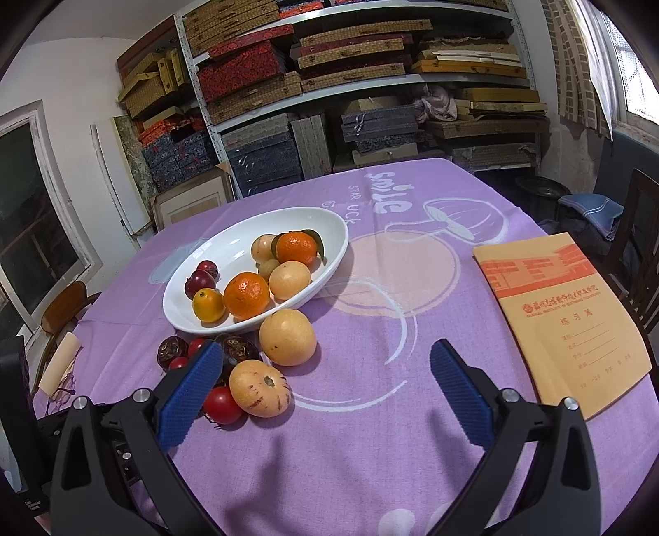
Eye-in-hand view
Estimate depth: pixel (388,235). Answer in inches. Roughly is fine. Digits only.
13
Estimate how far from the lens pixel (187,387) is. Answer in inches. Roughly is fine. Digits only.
3
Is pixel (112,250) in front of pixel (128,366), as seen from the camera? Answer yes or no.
No
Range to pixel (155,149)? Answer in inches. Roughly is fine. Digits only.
50
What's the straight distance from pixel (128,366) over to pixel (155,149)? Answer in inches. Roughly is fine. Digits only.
65
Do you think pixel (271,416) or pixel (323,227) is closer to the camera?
pixel (271,416)
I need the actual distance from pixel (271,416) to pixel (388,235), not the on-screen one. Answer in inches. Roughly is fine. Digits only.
10
